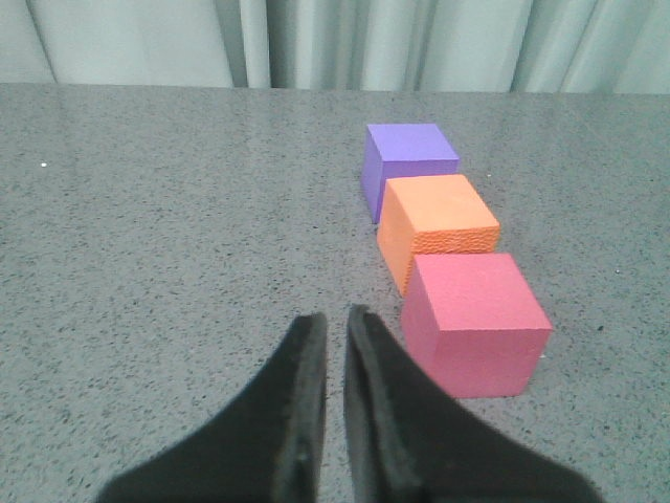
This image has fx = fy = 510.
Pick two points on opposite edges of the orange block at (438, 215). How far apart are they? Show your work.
True size ≈ 8.2 cm
Opposite edges: (378, 246), (479, 195)
Size in pixels = √((479 - 378)² + (246 - 195)²) = 113 px
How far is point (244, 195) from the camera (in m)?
0.438
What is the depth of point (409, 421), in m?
0.069
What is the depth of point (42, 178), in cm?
43.8
